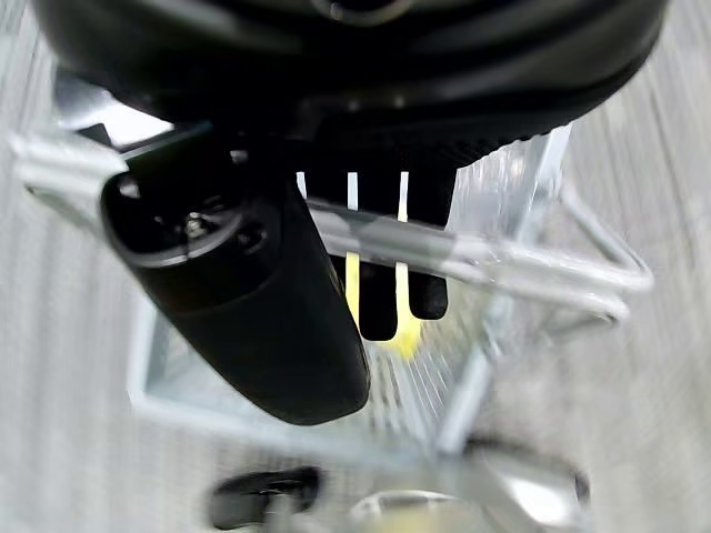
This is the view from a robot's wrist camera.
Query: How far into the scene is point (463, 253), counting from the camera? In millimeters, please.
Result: Looks like 112 mm.
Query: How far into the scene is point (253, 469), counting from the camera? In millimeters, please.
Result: Looks like 568 mm.
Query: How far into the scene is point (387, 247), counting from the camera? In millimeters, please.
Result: Looks like 109 mm.
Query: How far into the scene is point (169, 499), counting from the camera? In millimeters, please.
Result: Looks like 561 mm.
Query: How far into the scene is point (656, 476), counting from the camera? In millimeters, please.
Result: Looks like 557 mm.
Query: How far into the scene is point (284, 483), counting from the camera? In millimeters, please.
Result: Looks like 558 mm.
